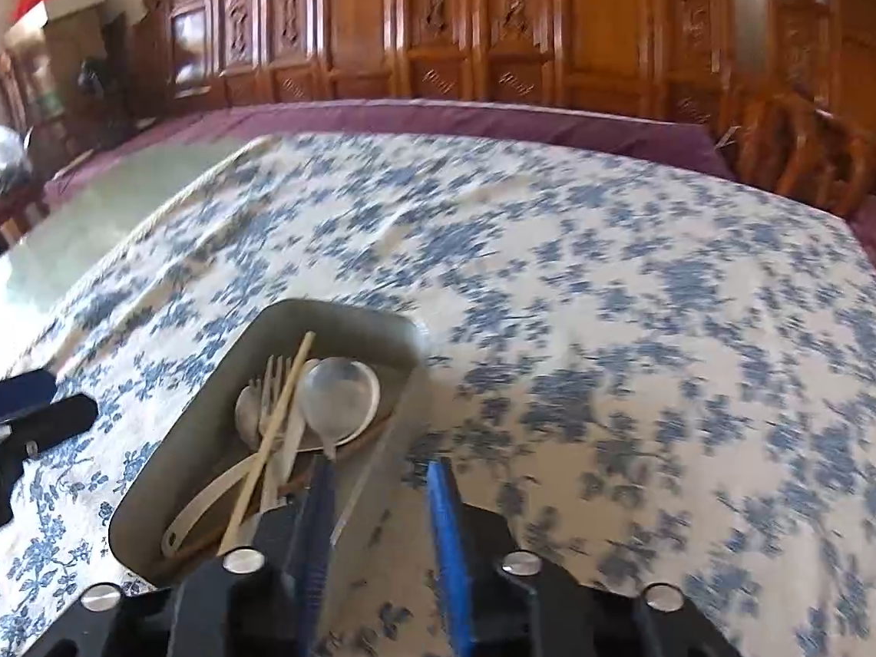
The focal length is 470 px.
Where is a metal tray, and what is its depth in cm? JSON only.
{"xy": [203, 443], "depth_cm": 28.0}
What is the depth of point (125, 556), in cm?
21.4
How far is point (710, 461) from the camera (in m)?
0.247
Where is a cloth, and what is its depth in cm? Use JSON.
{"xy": [676, 370], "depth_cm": 30.2}
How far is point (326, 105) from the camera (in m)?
1.258
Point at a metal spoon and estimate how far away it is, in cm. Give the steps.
Location: (339, 391)
Opposite edges: (310, 427), (366, 366)
Apparent size = √((366 − 310)² + (427 − 366)²) = 83 px
Actual size ≈ 5.2 cm
Depth = focal length × actual size / apparent size = 470 × 5.2 / 83 = 29.4 cm
